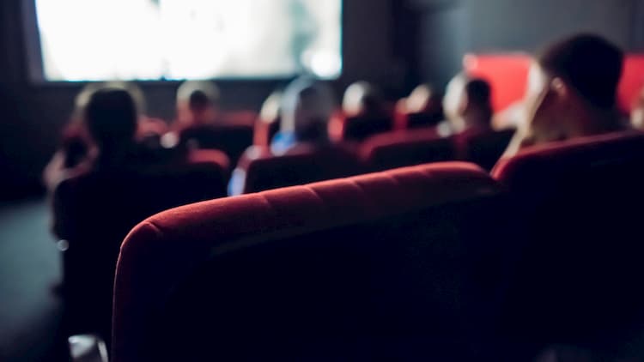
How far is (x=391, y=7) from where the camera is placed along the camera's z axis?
7750 millimetres

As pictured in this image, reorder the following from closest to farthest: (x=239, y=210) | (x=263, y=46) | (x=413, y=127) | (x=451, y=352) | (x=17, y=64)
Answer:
(x=239, y=210) < (x=451, y=352) < (x=413, y=127) < (x=17, y=64) < (x=263, y=46)

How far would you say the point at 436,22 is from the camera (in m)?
7.46

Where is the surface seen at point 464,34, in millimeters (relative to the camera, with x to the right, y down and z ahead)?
(1732, -1774, 6828)

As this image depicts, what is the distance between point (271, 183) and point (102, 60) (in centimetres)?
479

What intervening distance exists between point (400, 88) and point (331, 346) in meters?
7.22

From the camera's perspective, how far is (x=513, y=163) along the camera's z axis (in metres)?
1.18

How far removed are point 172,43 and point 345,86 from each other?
2.39 m

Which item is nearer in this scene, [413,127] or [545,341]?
[545,341]

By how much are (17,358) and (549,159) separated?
6.95 ft

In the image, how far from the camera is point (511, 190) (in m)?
1.16

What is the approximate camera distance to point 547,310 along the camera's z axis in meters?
1.42

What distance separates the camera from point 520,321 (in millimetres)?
1389

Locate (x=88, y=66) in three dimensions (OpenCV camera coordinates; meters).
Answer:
(-2.49, -1.23, 6.03)

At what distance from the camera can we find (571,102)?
6.25 ft

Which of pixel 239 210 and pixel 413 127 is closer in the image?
pixel 239 210

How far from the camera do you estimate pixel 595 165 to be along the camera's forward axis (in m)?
1.26

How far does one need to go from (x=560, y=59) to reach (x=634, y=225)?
70 cm

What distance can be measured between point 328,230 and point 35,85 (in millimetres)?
6027

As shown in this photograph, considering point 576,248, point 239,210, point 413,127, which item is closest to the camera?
point 239,210

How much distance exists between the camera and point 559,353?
58.2 inches

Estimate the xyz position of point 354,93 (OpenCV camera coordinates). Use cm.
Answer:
(30, -82, 523)

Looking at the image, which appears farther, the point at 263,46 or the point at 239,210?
the point at 263,46
